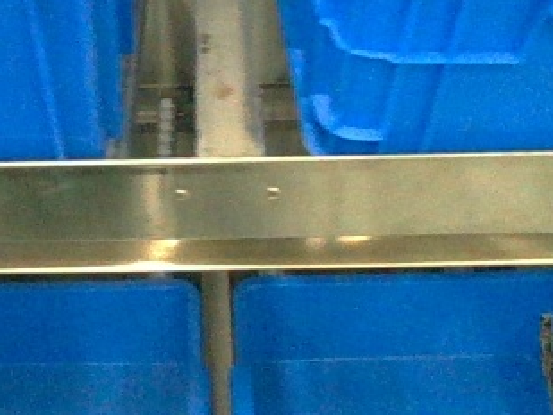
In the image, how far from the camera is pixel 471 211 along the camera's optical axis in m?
0.418

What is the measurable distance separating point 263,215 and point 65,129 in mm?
124

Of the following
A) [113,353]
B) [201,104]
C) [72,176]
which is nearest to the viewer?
[72,176]

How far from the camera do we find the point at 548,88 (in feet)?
1.389

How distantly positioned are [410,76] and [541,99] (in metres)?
0.080

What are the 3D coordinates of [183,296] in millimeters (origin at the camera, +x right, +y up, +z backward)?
(-111, -104, -843)

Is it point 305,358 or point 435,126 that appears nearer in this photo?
point 435,126

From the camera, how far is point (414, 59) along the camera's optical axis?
1.307ft

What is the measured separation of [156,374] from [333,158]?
57.5 centimetres

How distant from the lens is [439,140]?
1.449ft

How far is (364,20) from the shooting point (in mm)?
389

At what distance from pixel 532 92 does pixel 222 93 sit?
19.4 cm

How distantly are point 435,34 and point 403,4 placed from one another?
2.7 centimetres

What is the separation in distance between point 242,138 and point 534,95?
0.175 m

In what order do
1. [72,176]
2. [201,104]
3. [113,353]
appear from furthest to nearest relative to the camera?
[113,353]
[201,104]
[72,176]

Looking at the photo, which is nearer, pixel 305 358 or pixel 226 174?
pixel 226 174

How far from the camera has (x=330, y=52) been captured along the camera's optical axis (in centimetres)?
43.0

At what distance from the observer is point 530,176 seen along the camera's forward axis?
1.323ft

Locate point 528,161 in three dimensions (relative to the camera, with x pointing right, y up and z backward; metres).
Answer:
(0.133, 0.025, -0.396)

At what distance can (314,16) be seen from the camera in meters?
0.462

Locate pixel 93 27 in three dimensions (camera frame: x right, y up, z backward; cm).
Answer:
(-9.6, 9.5, -36.5)

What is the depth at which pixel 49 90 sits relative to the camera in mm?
377
